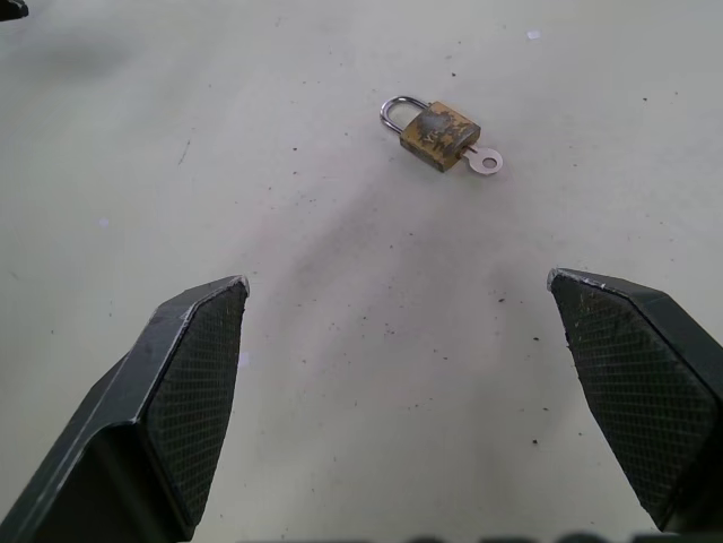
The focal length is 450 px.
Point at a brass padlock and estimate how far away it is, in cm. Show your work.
Location: (441, 135)
Edge pixels: (425, 161), (457, 112)
Size in pixels = √((457 − 425)² + (161 − 112)²) = 59 px
Real size ≈ 2.2 cm
Depth = focal length × real size ÷ size in pixels = 450 × 2.2 ÷ 59 = 16.8 cm
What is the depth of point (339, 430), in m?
0.127
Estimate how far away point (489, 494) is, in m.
0.108
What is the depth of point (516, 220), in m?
0.146
